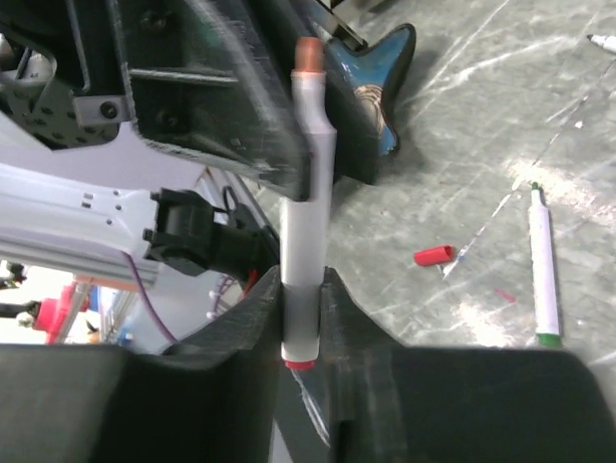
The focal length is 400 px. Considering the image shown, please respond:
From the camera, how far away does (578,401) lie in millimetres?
31

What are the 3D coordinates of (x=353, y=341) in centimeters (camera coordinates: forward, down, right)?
(8.0, 2.2, 0.9)

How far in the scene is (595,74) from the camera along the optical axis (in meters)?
0.270

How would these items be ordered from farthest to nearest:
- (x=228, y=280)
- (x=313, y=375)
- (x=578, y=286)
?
(x=228, y=280) → (x=313, y=375) → (x=578, y=286)

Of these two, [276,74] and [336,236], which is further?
[336,236]

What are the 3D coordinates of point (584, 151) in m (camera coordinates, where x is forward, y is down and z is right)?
(0.262, -0.055, 0.189)

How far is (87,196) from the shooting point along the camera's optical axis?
0.408 metres

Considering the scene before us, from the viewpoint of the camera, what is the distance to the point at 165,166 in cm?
73.3

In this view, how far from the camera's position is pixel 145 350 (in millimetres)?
738

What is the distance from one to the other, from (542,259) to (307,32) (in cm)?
23.2

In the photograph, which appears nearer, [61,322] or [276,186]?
[276,186]

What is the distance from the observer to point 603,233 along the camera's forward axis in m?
0.241

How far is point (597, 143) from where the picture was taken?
0.257 meters

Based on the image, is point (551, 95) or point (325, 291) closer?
point (325, 291)

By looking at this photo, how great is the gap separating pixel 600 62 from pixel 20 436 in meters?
0.357

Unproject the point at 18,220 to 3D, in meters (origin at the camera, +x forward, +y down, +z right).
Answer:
(0.387, -0.011, -0.283)

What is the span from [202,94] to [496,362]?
0.115 m

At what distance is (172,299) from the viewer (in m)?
0.724

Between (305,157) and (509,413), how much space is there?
0.232ft

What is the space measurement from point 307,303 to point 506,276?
0.208m

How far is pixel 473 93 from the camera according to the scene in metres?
0.345

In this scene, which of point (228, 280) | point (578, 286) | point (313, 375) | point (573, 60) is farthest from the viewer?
point (228, 280)

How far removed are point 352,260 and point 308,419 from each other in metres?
0.159
